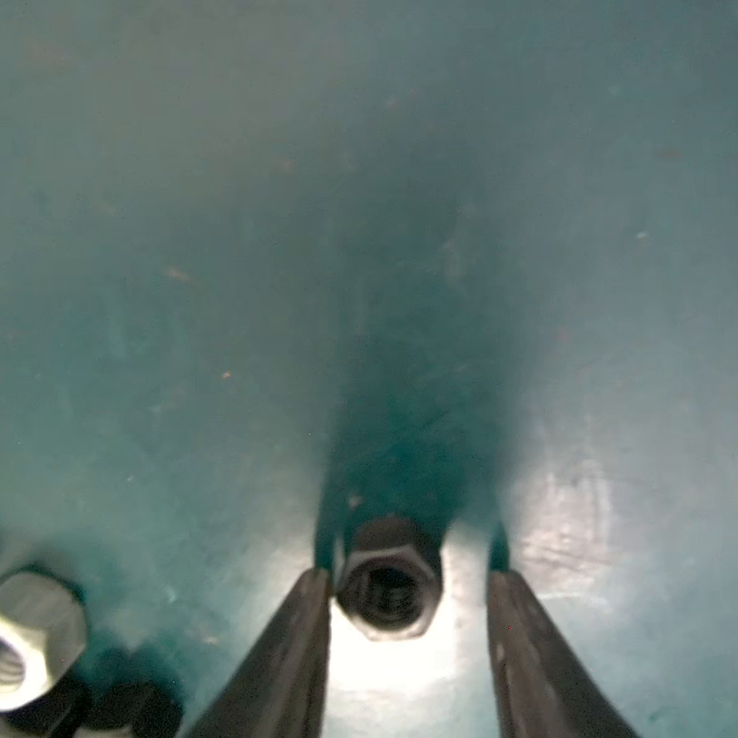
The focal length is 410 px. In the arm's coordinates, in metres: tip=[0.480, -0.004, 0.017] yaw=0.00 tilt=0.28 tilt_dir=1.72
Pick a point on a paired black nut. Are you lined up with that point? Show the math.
Paired black nut: pixel (135, 711)
Spot straight below the gripper: (394, 599)
Gap right in the picture ≈ -0.061 m
Gap up in the picture ≈ -0.026 m
Picture right, in the arm's axes = (cos(yaw), sin(yaw)) = (cos(0.00), sin(0.00)) = (1.000, 0.000)
Picture up, in the arm's axes = (-sin(yaw), cos(yaw)) = (0.000, 1.000)
Move = gap right × picture right + gap up × picture up = -0.061 × (1.000, 0.000) + (-0.026) × (0.000, 1.000) = (-0.061, -0.026) m
Target = tip + move = (0.480, -0.004) + (-0.061, -0.026) = (0.419, -0.030) m
Length of the move = √((-0.061)² + (-0.026)²) = 0.066 m
Lined up (within 0.02 m)? 0.066 ≥ 0.02, so no
